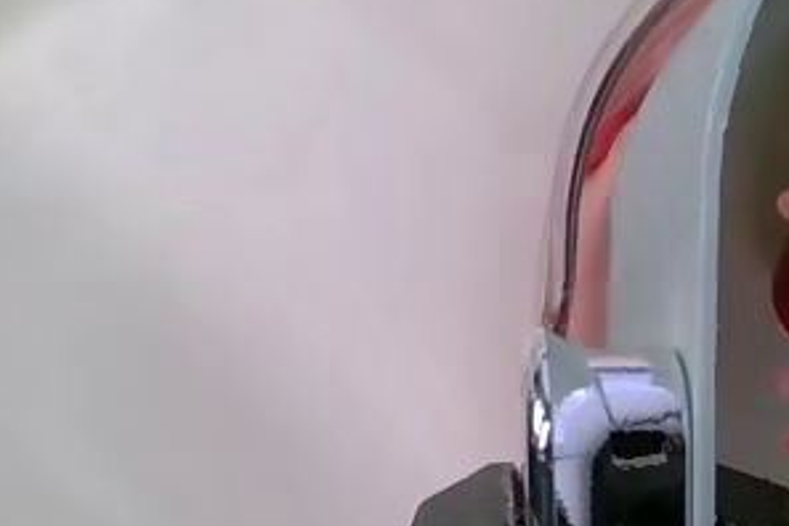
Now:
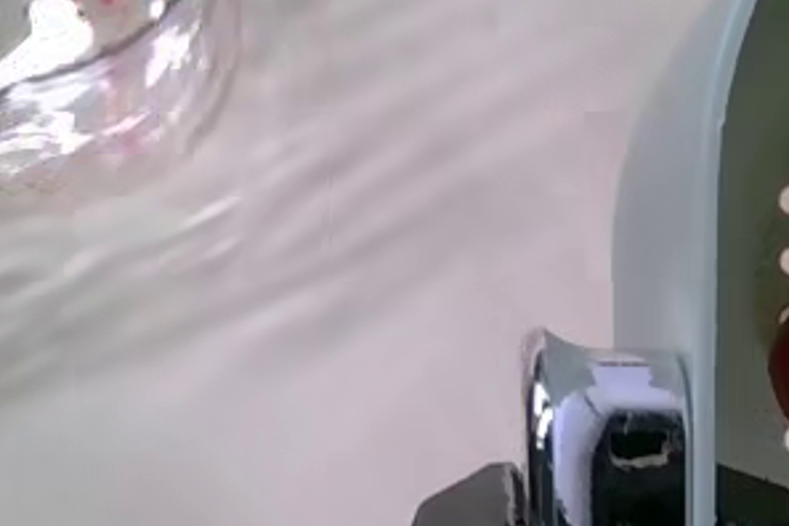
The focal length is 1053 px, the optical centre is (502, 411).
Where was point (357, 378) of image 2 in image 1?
out of view
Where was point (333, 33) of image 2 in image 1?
out of view
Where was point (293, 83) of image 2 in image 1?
out of view
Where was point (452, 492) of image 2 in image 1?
on the gripper
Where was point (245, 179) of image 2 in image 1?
out of view
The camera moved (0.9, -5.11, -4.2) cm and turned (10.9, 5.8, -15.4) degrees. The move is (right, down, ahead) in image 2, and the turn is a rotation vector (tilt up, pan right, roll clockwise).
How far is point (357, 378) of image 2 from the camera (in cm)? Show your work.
Match in image 1: out of view, so can't triangulate
Estimated depth ≈ 23.6 cm
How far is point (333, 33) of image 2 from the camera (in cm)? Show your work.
Match in image 1: out of view, so can't triangulate
Estimated depth ≈ 24.1 cm
